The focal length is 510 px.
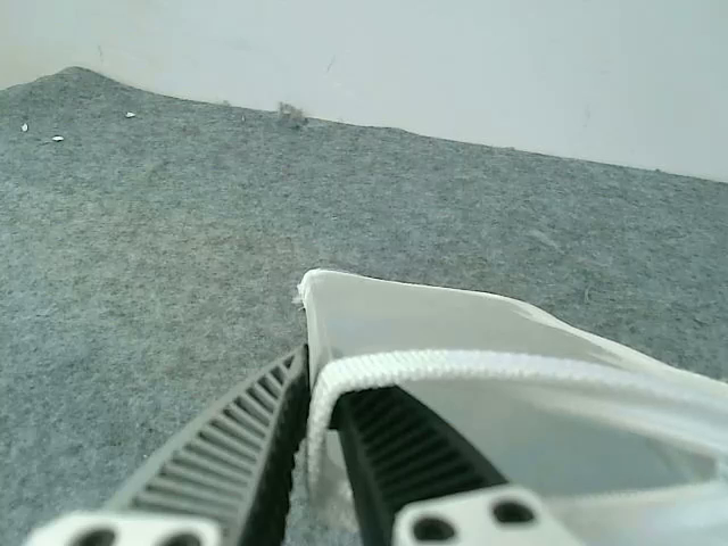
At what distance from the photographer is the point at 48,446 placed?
0.876 ft

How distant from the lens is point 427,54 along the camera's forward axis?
495mm

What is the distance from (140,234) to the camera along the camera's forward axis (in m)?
0.38

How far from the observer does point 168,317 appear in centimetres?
32.9

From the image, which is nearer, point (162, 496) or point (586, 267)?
point (162, 496)

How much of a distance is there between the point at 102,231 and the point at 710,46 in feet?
1.65

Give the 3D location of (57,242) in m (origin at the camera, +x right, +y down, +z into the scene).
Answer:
(-0.222, -0.025, 0.373)

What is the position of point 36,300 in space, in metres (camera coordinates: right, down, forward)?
(-0.212, 0.015, 0.334)

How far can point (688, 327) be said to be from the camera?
355 mm

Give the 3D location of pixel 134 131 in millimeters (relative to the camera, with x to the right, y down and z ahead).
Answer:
(-215, -137, 483)

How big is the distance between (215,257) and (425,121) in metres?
0.28

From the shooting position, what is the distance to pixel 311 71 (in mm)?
531

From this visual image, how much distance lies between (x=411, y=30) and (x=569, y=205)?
221 millimetres

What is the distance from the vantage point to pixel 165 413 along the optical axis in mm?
282

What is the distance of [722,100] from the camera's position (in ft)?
1.45

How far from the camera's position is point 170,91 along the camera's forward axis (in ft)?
1.84

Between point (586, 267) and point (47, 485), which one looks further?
point (586, 267)

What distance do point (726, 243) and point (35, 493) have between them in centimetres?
49.6

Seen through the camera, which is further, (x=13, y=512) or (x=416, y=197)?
(x=416, y=197)

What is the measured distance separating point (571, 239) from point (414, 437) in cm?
35.5

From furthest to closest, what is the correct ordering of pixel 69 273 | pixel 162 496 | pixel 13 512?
pixel 69 273 > pixel 13 512 > pixel 162 496

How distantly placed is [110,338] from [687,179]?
49.0 cm

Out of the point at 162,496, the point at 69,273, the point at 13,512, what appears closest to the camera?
the point at 162,496
